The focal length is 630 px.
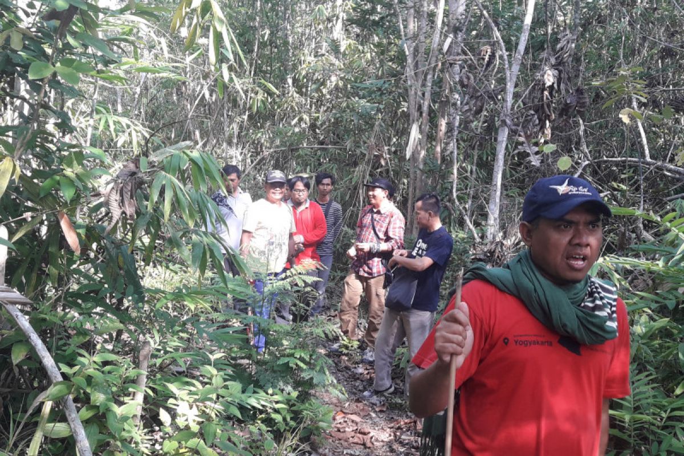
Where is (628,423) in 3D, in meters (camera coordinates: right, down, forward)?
(1.63, 1.11, 3.57)

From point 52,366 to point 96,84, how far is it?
10.1ft

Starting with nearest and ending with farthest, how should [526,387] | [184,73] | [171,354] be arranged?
[526,387]
[171,354]
[184,73]

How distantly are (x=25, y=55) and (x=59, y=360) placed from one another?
1.67m

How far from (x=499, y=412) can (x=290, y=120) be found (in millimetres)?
10666

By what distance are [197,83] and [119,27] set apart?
8.68 metres

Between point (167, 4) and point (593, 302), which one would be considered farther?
point (167, 4)

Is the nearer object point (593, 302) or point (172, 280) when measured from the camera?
point (593, 302)

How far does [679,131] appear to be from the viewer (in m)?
7.72

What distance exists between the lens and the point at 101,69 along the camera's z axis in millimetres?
3527

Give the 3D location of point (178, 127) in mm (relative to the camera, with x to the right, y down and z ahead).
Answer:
(-3358, -2057, 12898)

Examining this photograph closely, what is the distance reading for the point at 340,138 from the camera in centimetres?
1170

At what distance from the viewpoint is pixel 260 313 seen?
203 inches

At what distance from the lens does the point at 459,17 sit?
8.11 metres

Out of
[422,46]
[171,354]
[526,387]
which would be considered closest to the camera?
[526,387]

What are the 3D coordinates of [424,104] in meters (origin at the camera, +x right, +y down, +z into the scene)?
(1.18, -1.76, 8.93)

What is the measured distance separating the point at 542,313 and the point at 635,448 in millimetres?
2155

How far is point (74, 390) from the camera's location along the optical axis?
328 cm

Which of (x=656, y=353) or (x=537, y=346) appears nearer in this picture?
(x=537, y=346)

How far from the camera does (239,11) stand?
12289 millimetres

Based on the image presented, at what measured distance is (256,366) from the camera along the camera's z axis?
491cm

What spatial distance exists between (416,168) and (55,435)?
21.8 ft

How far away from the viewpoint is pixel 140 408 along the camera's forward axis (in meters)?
3.62
